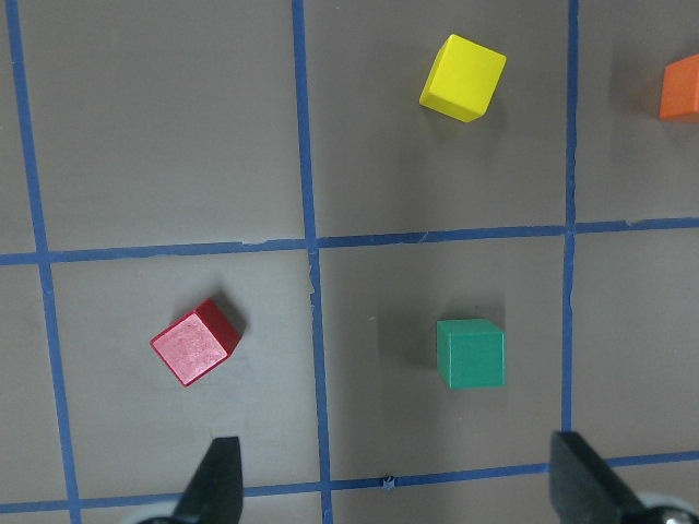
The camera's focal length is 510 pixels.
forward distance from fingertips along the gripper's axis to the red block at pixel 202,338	25.4 cm
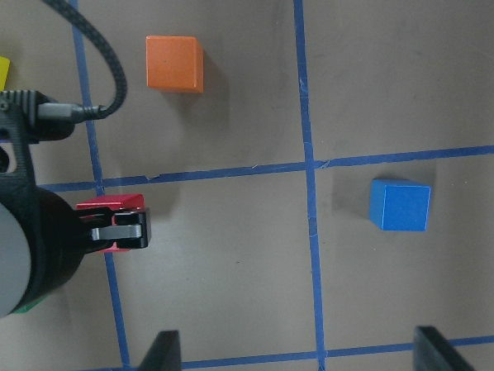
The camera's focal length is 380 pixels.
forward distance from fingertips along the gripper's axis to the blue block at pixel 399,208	24.7 cm
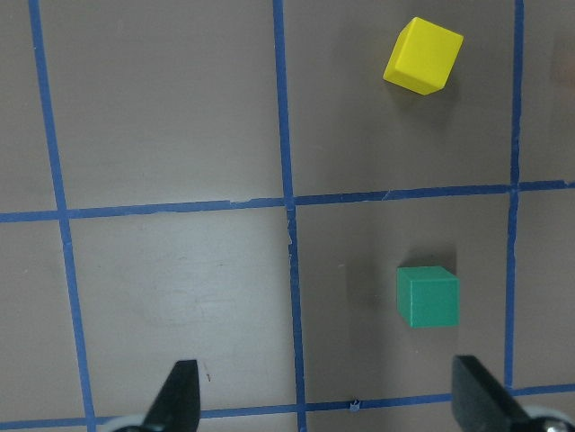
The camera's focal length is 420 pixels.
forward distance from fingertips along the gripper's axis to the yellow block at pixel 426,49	24.1 cm
